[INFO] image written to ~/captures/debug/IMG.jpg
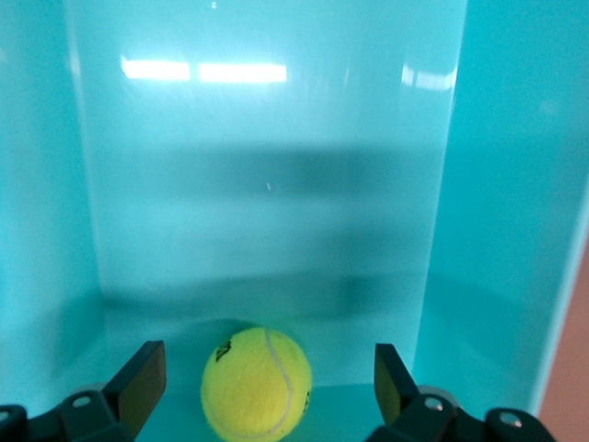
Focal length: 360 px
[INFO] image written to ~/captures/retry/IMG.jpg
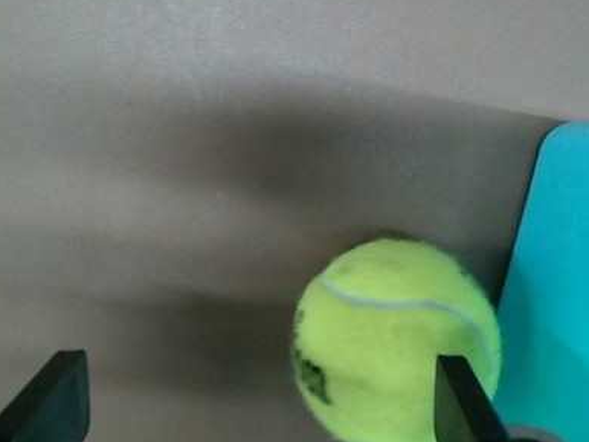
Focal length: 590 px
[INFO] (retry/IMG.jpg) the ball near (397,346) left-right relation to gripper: Right
